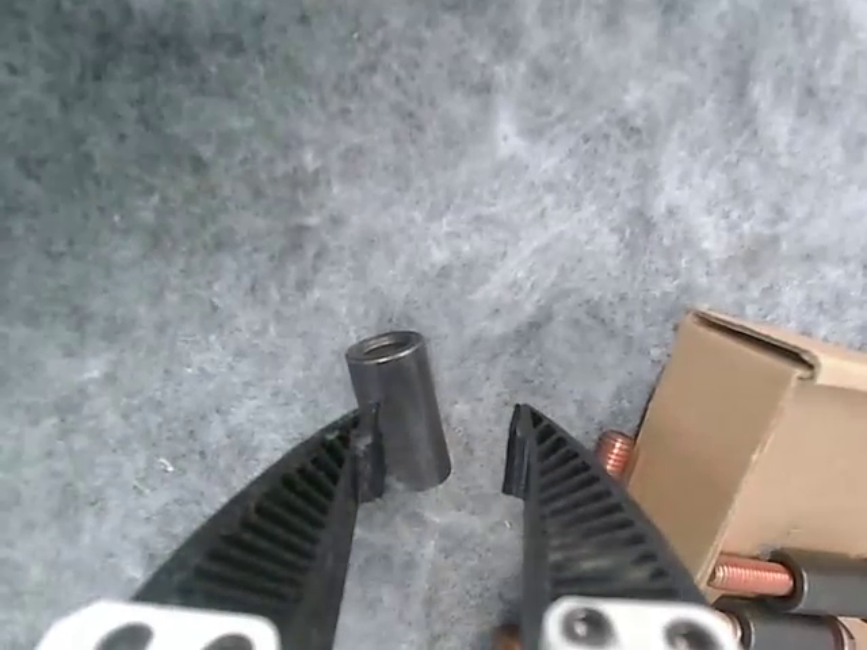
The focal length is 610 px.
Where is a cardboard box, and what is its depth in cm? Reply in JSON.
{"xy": [759, 432], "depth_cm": 13.4}
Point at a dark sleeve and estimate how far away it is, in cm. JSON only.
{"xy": [398, 405], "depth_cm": 13.7}
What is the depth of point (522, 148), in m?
0.15
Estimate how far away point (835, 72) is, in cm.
16.7
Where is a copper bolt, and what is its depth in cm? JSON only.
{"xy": [617, 451], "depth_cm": 16.4}
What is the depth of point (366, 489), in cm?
11.6
